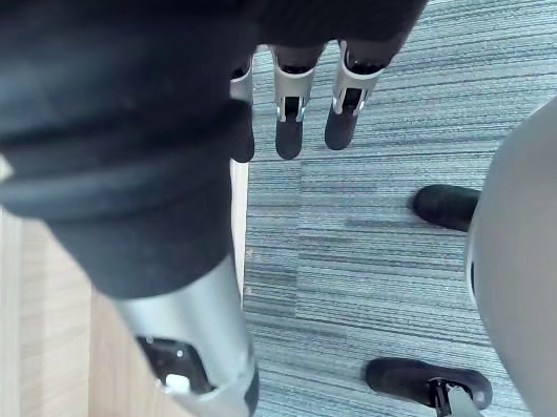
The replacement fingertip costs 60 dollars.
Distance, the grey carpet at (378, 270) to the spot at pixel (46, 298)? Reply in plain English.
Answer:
That's roughly 632 mm.
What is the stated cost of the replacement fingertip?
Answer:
60 dollars
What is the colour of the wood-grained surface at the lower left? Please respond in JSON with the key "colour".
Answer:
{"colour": "light beige"}
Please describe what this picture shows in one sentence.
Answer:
The picture shows a close-up of black and silver mechanical fingers above a streaked grey floor, with a pale wood-grained surface at the lower left and a smooth, rounded pale object at the right edge.
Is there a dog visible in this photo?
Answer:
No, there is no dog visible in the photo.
